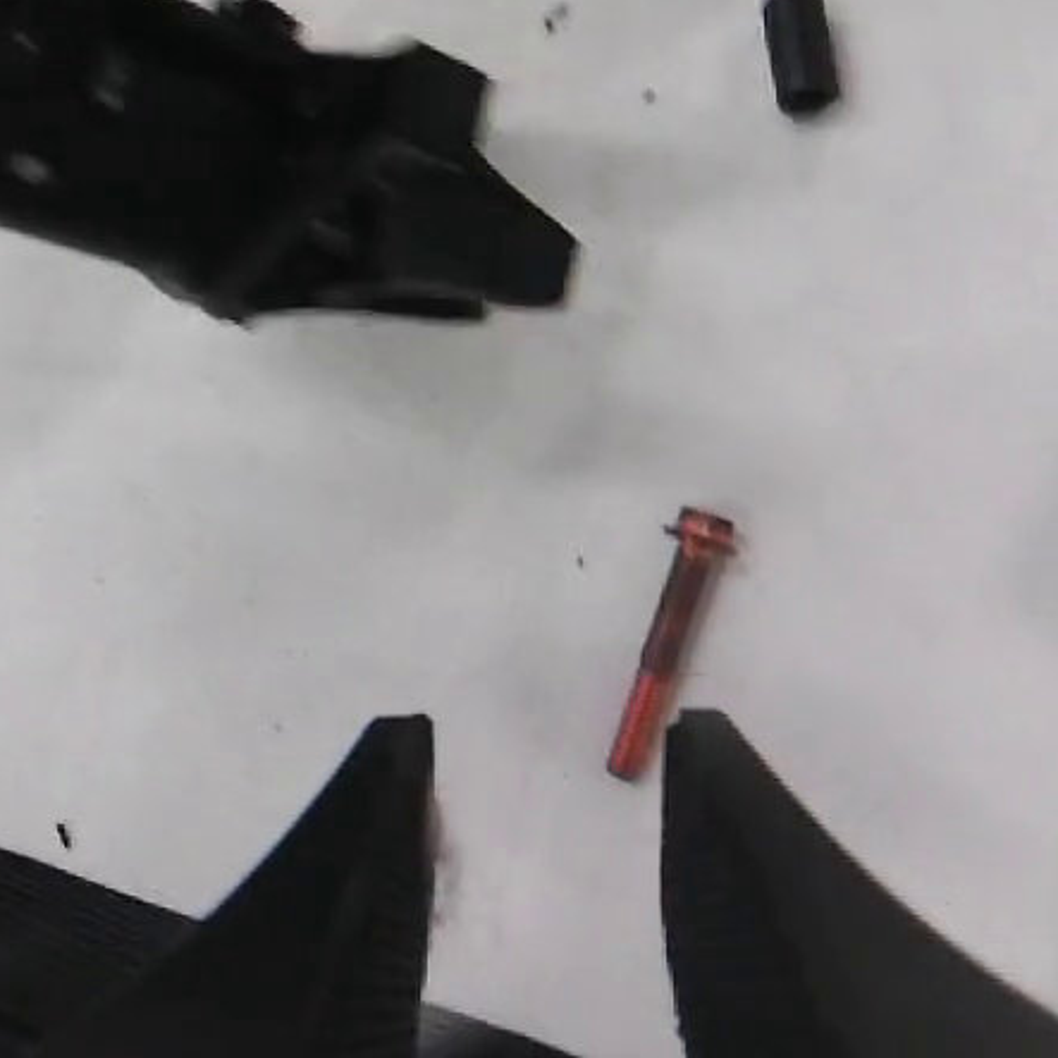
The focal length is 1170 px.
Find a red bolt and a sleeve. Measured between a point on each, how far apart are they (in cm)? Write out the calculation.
Red bolt: pixel (669, 641), depth ≈ 30.3 cm
Sleeve: pixel (801, 46), depth ≈ 31.4 cm
Offset across the image ≈ 16.1 cm
Depth offset = 31.4 − 30.3 = 1.1 cm
Distance = √(offset across the image² + depth offset²) = √(16.1² + 1.1²) = 16.1 cm
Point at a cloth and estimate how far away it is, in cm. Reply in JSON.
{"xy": [1004, 512], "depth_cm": 28.8}
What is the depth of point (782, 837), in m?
0.09
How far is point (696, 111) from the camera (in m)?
0.33
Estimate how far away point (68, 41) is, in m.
0.20
